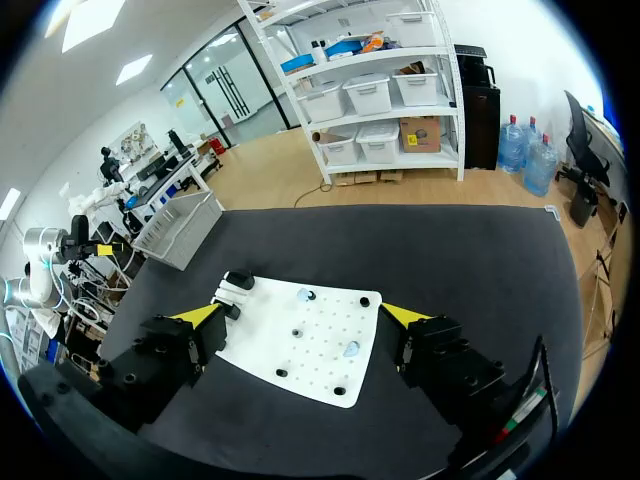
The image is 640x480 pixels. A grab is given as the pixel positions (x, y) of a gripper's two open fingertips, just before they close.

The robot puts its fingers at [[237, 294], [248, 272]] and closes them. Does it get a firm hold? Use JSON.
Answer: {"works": true}

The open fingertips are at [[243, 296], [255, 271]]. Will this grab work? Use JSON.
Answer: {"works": true}

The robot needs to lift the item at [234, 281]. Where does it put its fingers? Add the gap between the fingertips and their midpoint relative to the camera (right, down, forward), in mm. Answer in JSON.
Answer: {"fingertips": [[239, 301], [257, 266]], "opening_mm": 72, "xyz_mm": [-104, 88, 354]}

